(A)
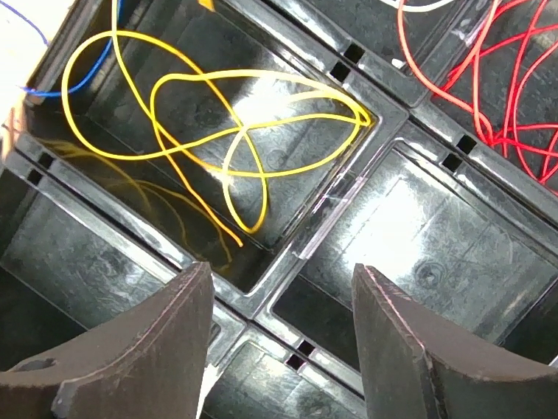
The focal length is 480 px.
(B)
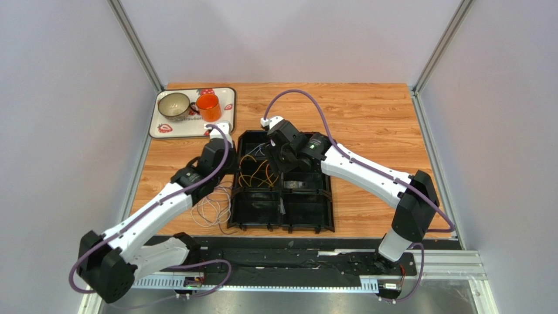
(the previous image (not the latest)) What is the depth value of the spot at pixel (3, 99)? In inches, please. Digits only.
11.9
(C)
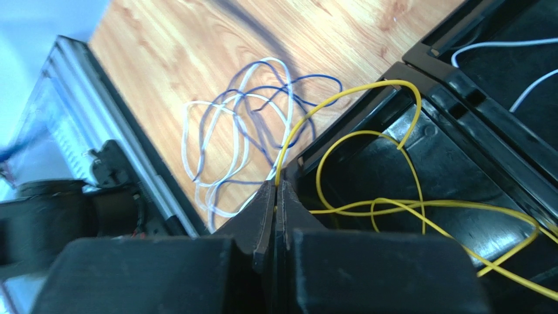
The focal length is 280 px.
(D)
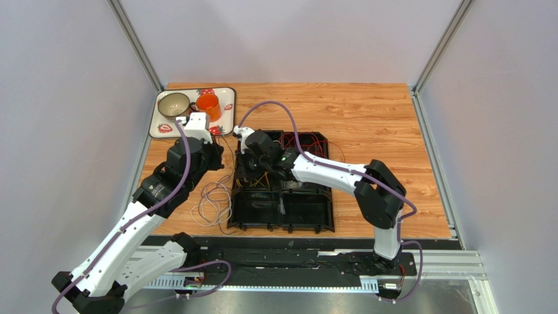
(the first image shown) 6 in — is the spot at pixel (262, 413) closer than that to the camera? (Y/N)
N
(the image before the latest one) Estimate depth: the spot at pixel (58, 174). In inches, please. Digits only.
18.4
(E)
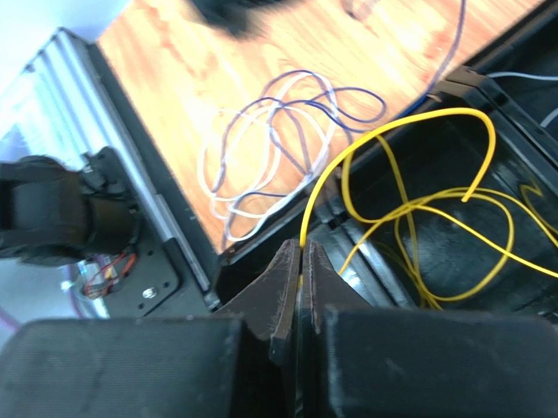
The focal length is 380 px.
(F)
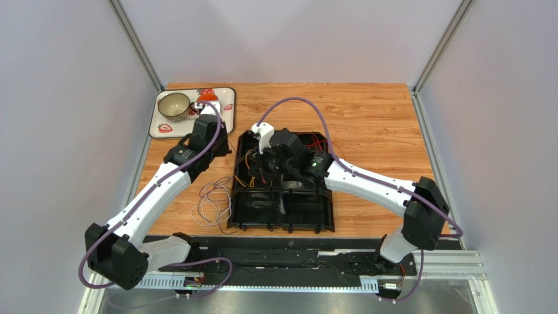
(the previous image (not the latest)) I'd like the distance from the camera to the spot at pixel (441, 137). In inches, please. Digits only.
12.1
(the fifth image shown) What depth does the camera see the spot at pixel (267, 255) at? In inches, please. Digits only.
13.6
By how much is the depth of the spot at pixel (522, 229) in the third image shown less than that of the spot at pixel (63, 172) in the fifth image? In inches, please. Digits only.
5.9
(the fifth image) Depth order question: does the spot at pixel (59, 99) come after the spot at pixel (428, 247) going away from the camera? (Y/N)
Y
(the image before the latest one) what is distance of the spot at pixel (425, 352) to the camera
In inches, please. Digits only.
1.2
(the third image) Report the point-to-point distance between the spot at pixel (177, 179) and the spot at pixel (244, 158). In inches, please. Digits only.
4.1
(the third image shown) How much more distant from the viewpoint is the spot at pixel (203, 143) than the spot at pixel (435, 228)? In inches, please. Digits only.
4.4
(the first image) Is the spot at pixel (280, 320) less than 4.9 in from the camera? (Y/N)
N
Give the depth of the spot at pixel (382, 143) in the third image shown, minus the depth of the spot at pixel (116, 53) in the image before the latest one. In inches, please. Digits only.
-10.3
